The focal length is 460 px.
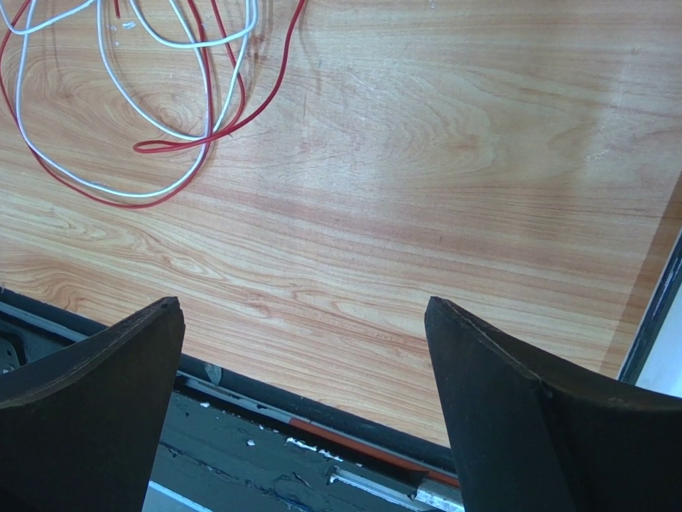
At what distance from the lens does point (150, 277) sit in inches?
11.95

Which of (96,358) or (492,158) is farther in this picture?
(492,158)

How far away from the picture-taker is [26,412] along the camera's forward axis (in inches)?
2.51

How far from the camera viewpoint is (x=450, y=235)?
0.711ft

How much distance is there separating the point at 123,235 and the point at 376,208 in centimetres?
17.9

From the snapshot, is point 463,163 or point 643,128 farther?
point 463,163

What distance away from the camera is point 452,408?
0.406ft

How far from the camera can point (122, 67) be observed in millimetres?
244

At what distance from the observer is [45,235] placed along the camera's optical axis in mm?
329

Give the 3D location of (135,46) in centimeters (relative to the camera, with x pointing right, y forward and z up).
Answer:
(-11.1, 23.6, 11.2)

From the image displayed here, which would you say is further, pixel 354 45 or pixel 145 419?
pixel 354 45

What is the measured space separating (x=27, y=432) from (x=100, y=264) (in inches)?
11.22

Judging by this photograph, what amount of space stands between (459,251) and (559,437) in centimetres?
15.0

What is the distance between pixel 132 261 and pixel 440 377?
243 millimetres

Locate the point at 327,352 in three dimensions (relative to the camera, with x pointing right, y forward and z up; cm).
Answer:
(-0.8, 27.1, -5.7)

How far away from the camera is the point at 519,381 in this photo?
3.37 inches

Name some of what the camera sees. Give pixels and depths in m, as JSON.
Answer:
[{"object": "black rail", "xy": [273, 400], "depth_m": 0.332}]

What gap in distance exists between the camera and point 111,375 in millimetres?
93
